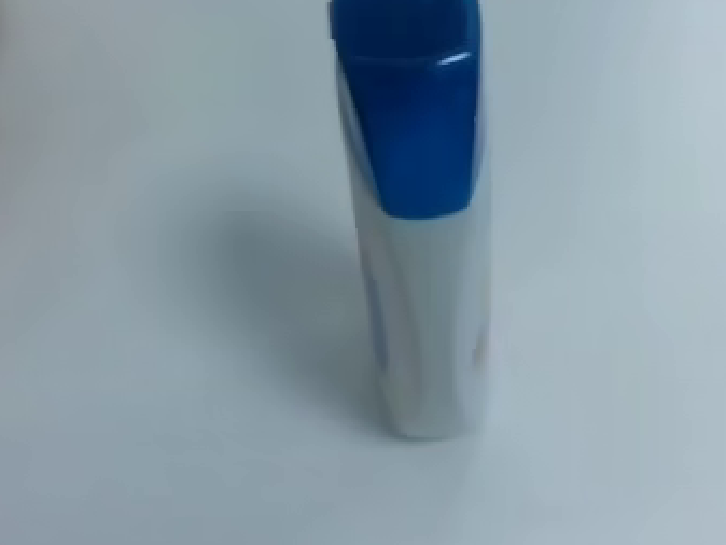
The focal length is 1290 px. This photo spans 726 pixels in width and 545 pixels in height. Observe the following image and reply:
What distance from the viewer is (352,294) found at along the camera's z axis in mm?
407

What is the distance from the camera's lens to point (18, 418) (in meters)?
0.39

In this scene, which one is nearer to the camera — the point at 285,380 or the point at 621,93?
the point at 285,380

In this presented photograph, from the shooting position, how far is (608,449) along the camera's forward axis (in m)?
0.37

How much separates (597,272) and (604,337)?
0.02m

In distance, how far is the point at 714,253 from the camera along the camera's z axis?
0.40 metres

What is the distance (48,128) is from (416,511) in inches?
7.63

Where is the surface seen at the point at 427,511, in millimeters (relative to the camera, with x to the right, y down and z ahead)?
(18, 66, 366)

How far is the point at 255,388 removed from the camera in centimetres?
39.2

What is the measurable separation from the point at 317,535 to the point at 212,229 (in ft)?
0.37

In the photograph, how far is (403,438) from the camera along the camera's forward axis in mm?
378

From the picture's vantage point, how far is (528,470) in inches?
14.54

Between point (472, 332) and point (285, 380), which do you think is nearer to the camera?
point (472, 332)

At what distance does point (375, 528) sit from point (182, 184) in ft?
0.46

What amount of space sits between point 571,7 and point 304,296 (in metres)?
0.15

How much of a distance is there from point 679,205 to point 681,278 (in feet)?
0.09

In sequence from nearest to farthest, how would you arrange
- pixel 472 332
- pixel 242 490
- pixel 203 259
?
pixel 472 332 < pixel 242 490 < pixel 203 259

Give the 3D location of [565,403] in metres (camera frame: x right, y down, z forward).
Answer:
(0.059, 0.038, 0.379)

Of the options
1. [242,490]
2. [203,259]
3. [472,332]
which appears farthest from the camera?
[203,259]

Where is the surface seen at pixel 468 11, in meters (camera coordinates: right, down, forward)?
(0.022, -0.054, 0.265)

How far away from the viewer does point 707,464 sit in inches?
14.40

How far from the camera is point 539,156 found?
42.9cm

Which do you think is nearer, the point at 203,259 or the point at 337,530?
the point at 337,530
